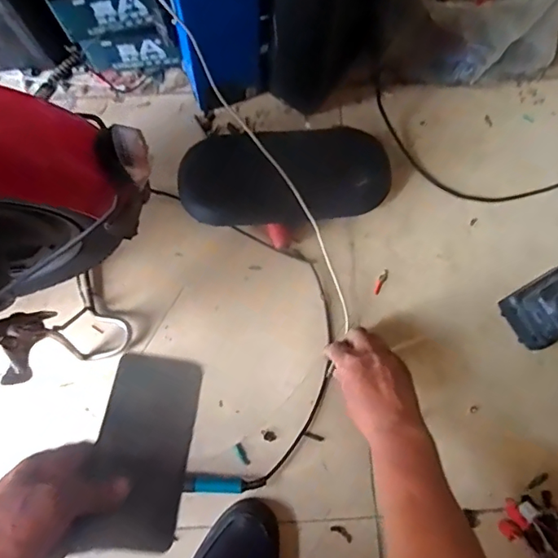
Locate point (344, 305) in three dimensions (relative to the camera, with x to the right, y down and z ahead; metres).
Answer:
(0.089, 0.035, 0.688)

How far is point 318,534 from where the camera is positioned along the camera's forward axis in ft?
2.095

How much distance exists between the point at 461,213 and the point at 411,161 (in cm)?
10.2

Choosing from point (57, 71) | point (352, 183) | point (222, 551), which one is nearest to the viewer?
point (222, 551)

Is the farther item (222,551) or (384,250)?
(384,250)

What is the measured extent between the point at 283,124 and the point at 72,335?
418 millimetres

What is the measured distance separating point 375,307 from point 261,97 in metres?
0.346

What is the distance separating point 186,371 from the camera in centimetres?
49.7

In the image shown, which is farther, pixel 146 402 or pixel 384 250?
pixel 384 250

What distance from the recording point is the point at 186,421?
0.470 meters

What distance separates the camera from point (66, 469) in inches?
16.27

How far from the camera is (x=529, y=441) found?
2.147 ft

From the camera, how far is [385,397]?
21.79 inches

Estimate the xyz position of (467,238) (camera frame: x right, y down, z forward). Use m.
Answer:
(0.264, -0.057, 0.709)

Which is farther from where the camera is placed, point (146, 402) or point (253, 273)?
point (253, 273)

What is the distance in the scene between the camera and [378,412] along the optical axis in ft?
1.770

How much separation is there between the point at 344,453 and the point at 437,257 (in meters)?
0.293

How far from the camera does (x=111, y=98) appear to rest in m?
0.754

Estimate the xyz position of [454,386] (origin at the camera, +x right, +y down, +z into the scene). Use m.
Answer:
(0.232, 0.142, 0.671)

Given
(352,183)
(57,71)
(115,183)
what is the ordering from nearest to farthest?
(115,183) < (352,183) < (57,71)

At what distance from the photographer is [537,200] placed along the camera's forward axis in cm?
71.6

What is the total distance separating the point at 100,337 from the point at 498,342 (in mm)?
532

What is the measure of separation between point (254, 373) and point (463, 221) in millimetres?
360
